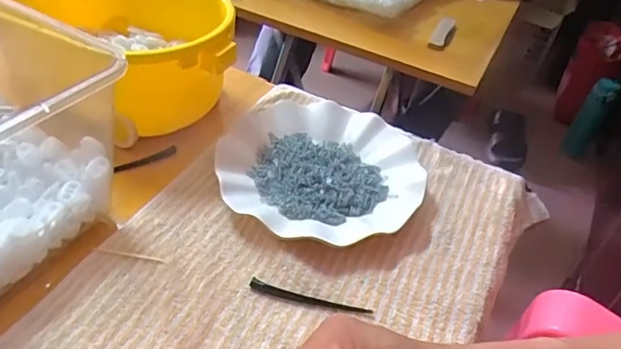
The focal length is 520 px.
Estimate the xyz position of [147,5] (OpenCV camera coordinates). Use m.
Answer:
(-0.176, -0.182, 0.564)

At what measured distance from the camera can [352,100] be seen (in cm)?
167.8

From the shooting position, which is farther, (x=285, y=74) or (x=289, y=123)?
(x=285, y=74)

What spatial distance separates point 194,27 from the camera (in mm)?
571

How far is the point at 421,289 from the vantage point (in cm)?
39.9

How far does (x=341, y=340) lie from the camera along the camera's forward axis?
276 mm

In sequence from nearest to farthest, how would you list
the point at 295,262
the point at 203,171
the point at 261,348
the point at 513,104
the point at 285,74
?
the point at 261,348 → the point at 295,262 → the point at 203,171 → the point at 285,74 → the point at 513,104

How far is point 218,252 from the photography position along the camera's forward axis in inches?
16.10

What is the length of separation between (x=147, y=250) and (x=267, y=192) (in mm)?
110

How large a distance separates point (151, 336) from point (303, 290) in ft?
0.359

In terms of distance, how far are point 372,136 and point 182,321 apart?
0.257 metres

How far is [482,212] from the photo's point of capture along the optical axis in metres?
0.470

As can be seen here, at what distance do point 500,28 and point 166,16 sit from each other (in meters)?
0.535

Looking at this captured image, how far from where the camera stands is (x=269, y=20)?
75.3 centimetres

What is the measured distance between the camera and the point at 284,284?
39.3 centimetres

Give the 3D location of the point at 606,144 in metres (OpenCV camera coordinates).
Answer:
(0.809, -0.082, 1.428)

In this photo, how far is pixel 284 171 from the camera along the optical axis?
1.543 feet

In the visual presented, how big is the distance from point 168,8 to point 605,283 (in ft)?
2.628

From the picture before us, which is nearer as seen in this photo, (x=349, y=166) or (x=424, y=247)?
(x=424, y=247)

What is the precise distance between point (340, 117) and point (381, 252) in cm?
17.0

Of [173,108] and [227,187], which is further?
[173,108]

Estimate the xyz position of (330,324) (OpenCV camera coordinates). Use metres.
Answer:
(0.011, 0.081, 0.282)

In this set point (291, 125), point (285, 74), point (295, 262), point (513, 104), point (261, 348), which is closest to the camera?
point (261, 348)
